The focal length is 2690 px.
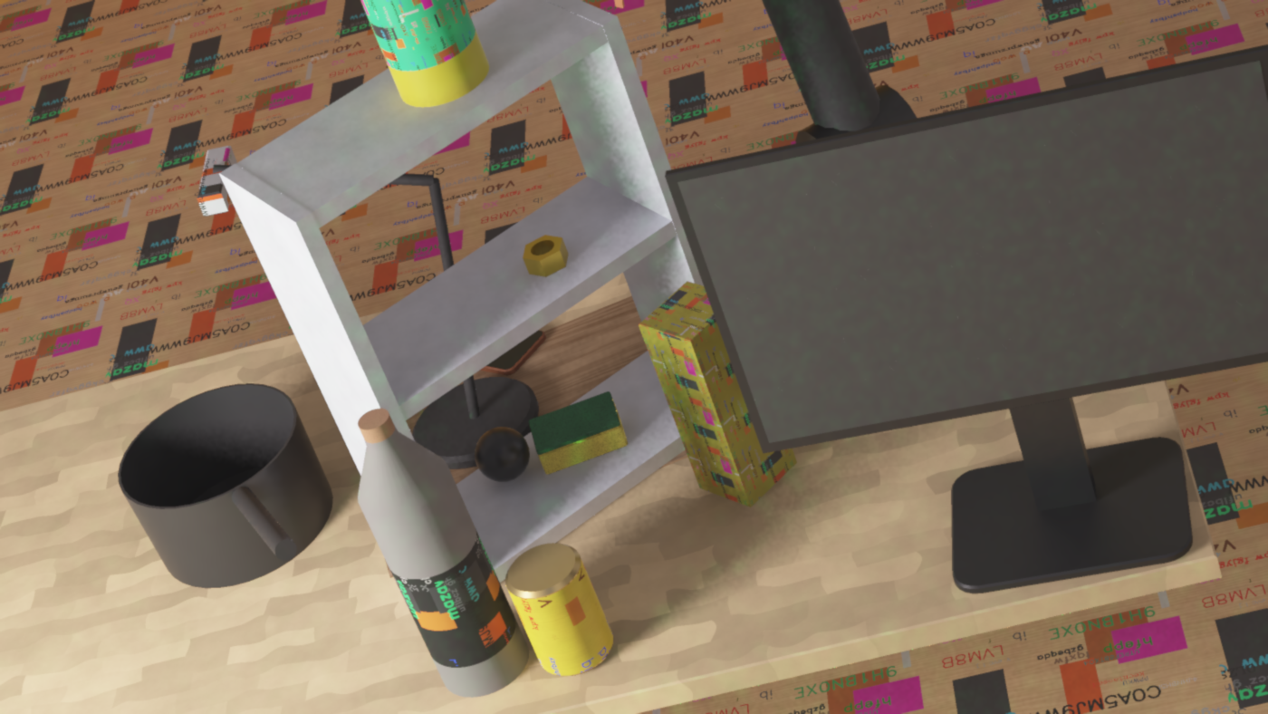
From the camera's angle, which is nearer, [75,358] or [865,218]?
[865,218]

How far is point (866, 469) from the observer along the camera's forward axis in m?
2.644

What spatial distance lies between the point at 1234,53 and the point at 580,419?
851 millimetres

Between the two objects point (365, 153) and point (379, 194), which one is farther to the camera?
point (379, 194)

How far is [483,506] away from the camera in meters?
2.751

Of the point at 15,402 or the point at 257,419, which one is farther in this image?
the point at 15,402

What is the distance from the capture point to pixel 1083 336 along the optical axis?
7.760ft

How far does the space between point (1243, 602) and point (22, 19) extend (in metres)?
3.300

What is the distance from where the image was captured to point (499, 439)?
273.9 centimetres

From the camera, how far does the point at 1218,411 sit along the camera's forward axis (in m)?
3.514

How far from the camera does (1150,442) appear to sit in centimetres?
253.4

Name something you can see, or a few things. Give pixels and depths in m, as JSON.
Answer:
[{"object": "monitor", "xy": [1003, 293], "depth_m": 2.344}, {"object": "nut", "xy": [545, 255], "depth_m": 2.620}]

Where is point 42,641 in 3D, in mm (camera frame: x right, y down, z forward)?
(-623, 300, 2828)

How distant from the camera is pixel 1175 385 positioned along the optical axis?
3583mm

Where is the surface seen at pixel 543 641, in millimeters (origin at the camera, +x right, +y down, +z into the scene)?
(-84, 265, 2507)

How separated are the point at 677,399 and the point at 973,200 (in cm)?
44.7

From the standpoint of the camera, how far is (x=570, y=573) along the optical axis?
8.132 feet

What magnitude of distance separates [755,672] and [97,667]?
0.724 metres
